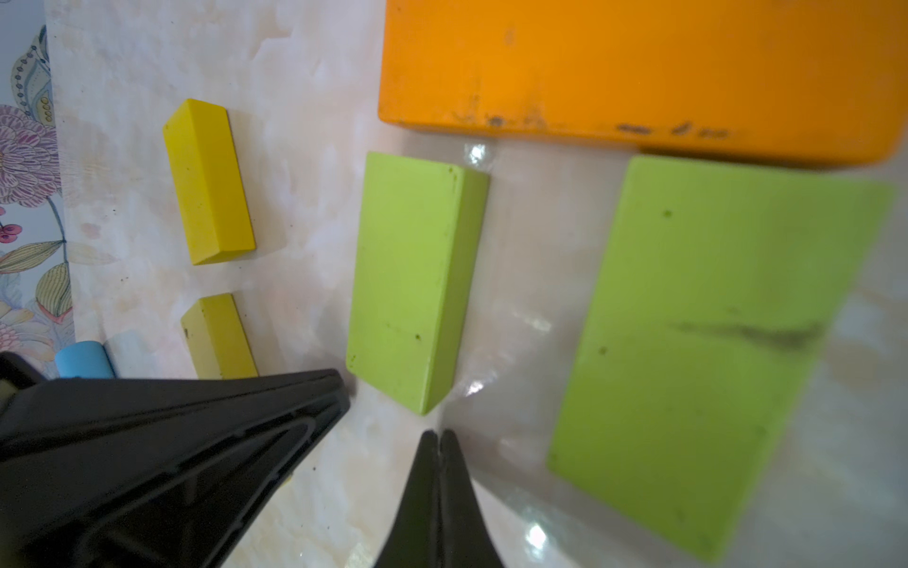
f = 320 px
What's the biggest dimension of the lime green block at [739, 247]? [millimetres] 59
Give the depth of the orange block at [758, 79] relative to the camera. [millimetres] 45
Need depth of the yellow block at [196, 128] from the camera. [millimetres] 130
